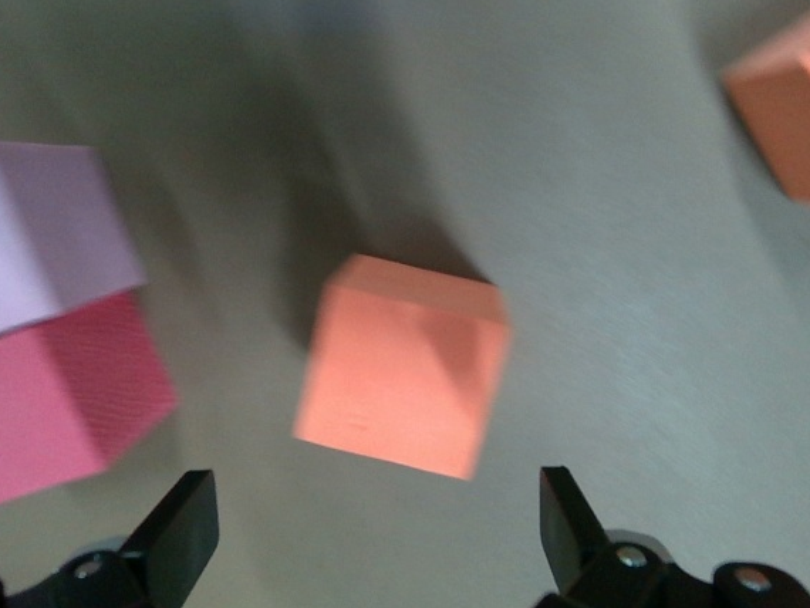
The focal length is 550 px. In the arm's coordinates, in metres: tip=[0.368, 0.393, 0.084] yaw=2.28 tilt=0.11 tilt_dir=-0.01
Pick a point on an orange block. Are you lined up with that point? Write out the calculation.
Orange block: pixel (409, 343)
Going straight down, the gripper lands at: (388, 432)
Offset right in the picture ≈ 0.007 m
Offset up in the picture ≈ 0.033 m
Picture right, in the arm's axes = (cos(yaw), sin(yaw)) = (cos(2.28), sin(2.28)) = (-0.651, 0.759)
Picture up, in the arm's axes = (-sin(yaw), cos(yaw)) = (-0.759, -0.651)
Move = offset right × picture right + offset up × picture up = 0.007 × (-0.651, 0.759) + 0.033 × (-0.759, -0.651) = (-0.030, -0.016) m
New position = tip + move = (0.368, 0.393) + (-0.030, -0.016) = (0.338, 0.377) m
Length of the move = √((-0.030)² + (-0.016)²) = 0.034 m
Lined up (within 0.02 m)? 0.034 ≥ 0.02, so no
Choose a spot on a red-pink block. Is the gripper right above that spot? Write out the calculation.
Red-pink block: pixel (60, 394)
Going straight down, the gripper lands at: (388, 432)
Offset right in the picture ≈ -0.120 m
Offset up in the picture ≈ 0.011 m
Picture right, in the arm's axes = (cos(yaw), sin(yaw)) = (cos(2.28), sin(2.28)) = (-0.651, 0.759)
Picture up, in the arm's axes = (-sin(yaw), cos(yaw)) = (-0.759, -0.651)
Move = offset right × picture right + offset up × picture up = -0.120 × (-0.651, 0.759) + 0.011 × (-0.759, -0.651) = (0.070, -0.098) m
New position = tip + move = (0.368, 0.393) + (0.070, -0.098) = (0.438, 0.295) m
Length of the move = √(0.070² + (-0.098)²) = 0.120 m
Lined up (within 0.02 m)? 0.120 ≥ 0.02, so no
